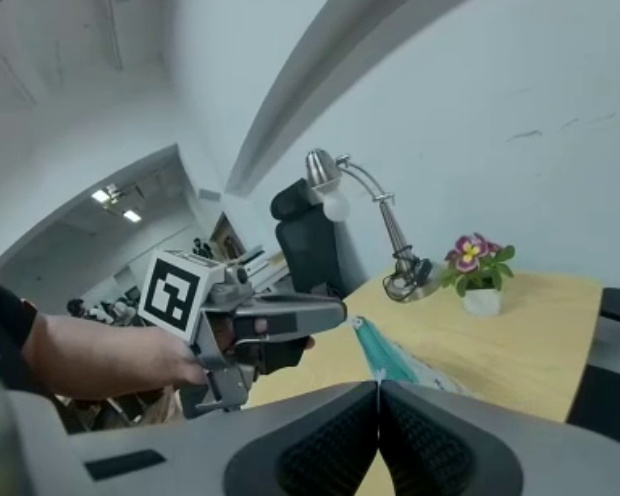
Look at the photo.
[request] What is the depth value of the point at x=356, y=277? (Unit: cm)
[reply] 137.1 cm
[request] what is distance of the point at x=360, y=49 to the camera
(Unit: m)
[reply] 0.635 m
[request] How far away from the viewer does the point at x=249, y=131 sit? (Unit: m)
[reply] 1.224 m
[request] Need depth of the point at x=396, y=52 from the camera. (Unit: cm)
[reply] 55.0 cm
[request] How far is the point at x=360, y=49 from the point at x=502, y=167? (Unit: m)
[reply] 0.559 m
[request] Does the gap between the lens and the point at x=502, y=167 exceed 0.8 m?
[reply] Nope
